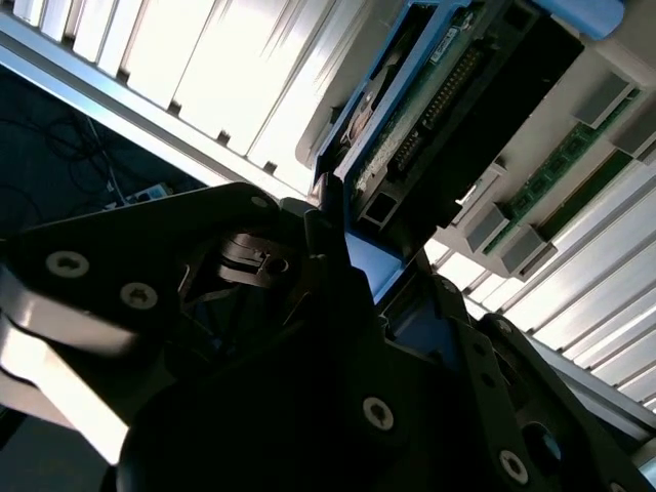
the depth at the spot at (x=165, y=356)?
Answer:
The spot at (x=165, y=356) is at a depth of 72 mm.
Any idea how far the spot at (x=165, y=356) is from the spot at (x=401, y=161)?
Answer:
The vector from the spot at (x=165, y=356) to the spot at (x=401, y=161) has a length of 92 mm.
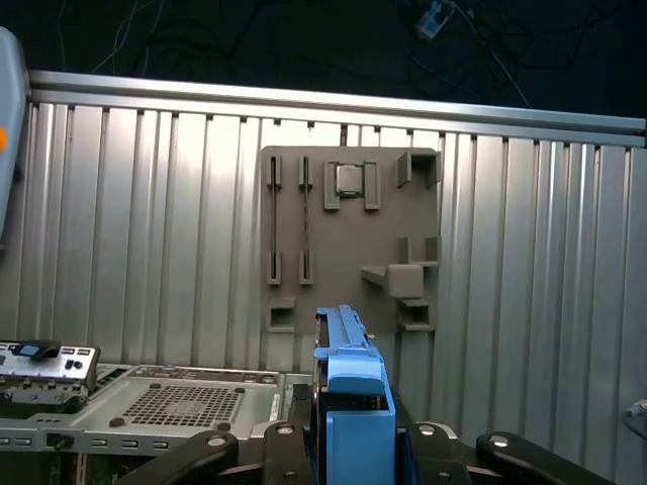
the depth at the spot at (x=526, y=426)?
Answer:
The spot at (x=526, y=426) is at a depth of 485 mm.
Any idea how far the spot at (x=250, y=357) is from the spot at (x=530, y=95)?
Answer:
The vector from the spot at (x=250, y=357) to the spot at (x=530, y=95) has a length of 1342 mm.
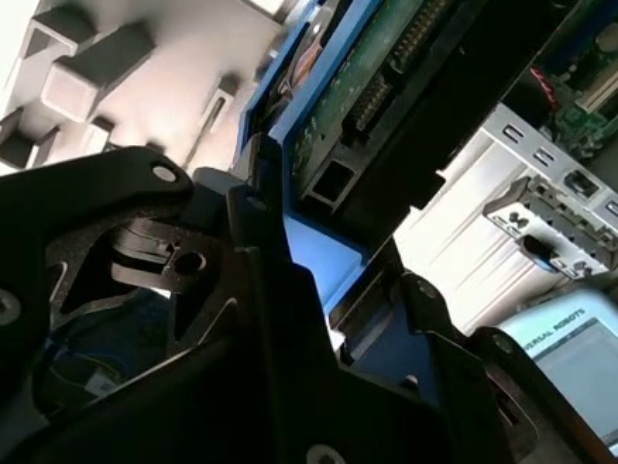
the depth at the spot at (x=370, y=11)?
Answer:
The spot at (x=370, y=11) is at a depth of 140 mm.
Any idea how far the spot at (x=179, y=176) is from the spot at (x=346, y=96)?
Answer:
The vector from the spot at (x=179, y=176) to the spot at (x=346, y=96) has a length of 48 mm.
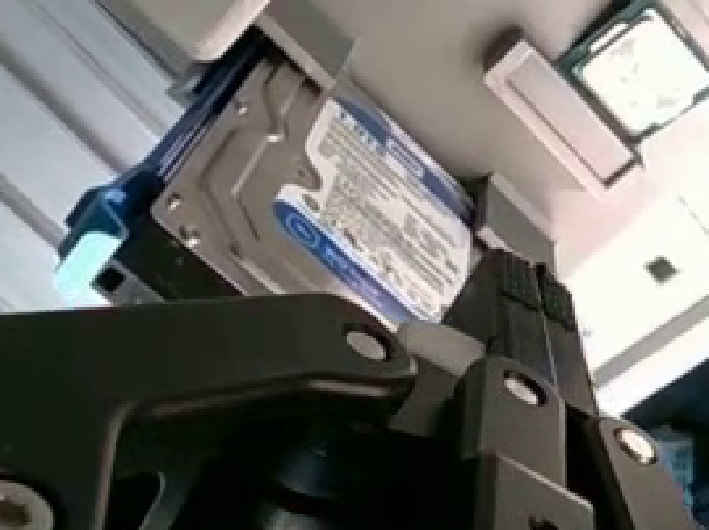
the depth at the spot at (x=484, y=106)?
Answer:
The spot at (x=484, y=106) is at a depth of 339 mm.
Any idea how far the spot at (x=253, y=515) is from the spot at (x=508, y=101)?
Answer:
The vector from the spot at (x=253, y=515) to the spot at (x=508, y=101) has a length of 234 mm.
